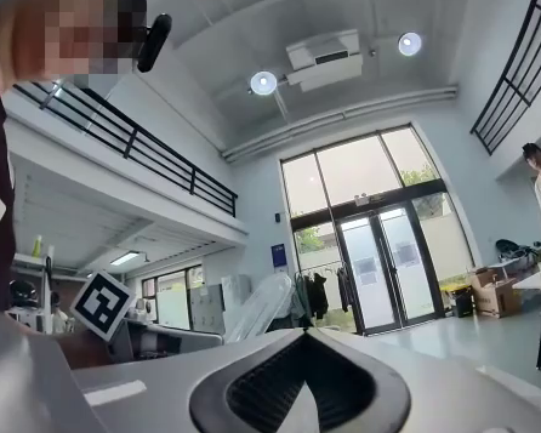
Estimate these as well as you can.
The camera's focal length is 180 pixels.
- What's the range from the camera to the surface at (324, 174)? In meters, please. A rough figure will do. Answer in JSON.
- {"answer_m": 4.3}
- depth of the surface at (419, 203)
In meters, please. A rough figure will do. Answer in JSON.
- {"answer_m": 3.1}
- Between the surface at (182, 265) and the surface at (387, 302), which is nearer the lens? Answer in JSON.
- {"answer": "surface at (387, 302)"}
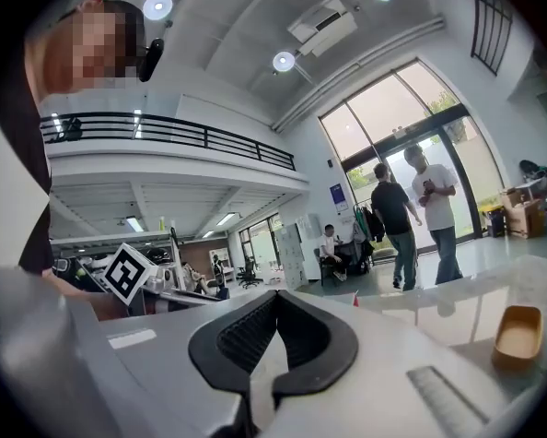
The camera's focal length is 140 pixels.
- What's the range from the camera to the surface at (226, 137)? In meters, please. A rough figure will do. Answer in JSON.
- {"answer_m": 2.8}
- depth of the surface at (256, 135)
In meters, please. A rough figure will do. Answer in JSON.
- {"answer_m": 3.6}
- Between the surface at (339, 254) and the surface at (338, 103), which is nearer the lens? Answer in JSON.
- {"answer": "surface at (339, 254)"}
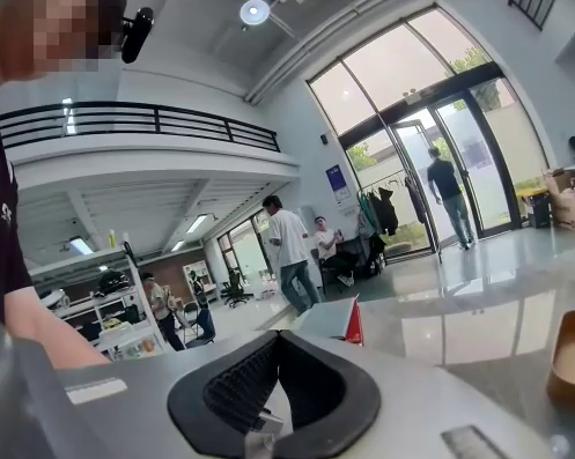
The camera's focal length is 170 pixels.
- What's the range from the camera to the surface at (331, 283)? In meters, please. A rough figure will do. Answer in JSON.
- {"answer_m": 3.2}
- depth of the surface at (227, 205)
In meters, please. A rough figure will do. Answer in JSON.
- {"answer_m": 4.6}
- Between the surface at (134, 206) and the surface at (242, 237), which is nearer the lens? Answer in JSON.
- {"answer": "surface at (134, 206)"}
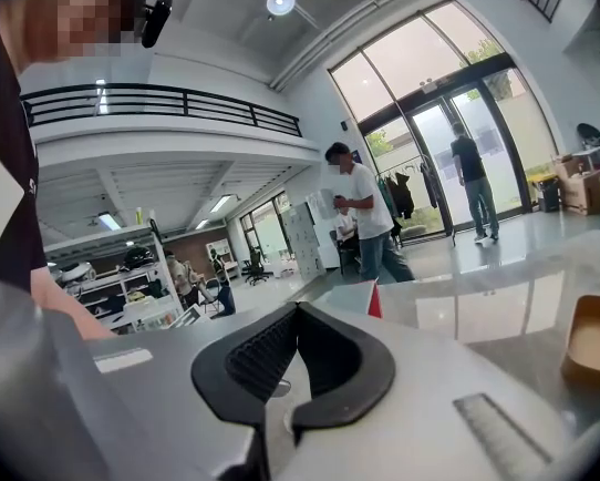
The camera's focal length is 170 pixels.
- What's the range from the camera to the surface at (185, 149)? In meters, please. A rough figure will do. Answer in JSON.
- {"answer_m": 1.6}
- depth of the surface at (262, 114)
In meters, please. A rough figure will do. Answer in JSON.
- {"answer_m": 2.8}
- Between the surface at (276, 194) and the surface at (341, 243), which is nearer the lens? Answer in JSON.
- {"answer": "surface at (341, 243)"}
